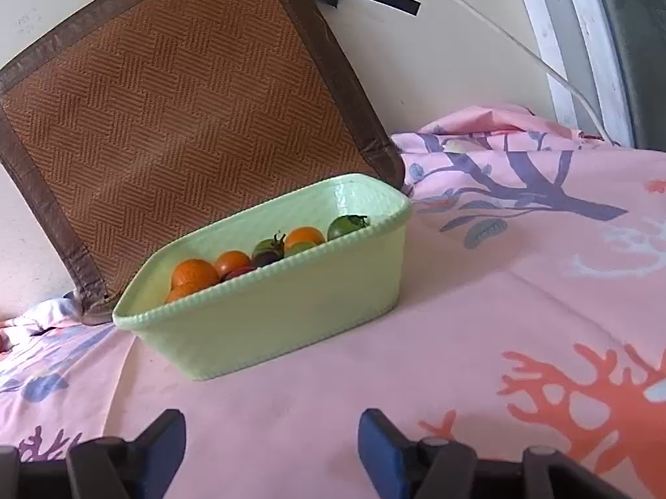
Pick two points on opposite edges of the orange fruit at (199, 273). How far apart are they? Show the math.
Physical size ≈ 3.2 cm
Edges: (172, 272), (219, 275)
Size in pixels = sqrt((219 - 172)^2 + (275 - 272)^2) = 47 px
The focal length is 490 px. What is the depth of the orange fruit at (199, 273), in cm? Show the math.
Distance = focal length * physical size / size in pixels = 490 * 3.2 / 47 = 33.4 cm
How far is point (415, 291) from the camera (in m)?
0.27
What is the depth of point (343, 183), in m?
0.36
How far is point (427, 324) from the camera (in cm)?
23.2
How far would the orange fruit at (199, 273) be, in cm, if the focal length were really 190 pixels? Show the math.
Distance = focal length * physical size / size in pixels = 190 * 3.2 / 47 = 12.9 cm
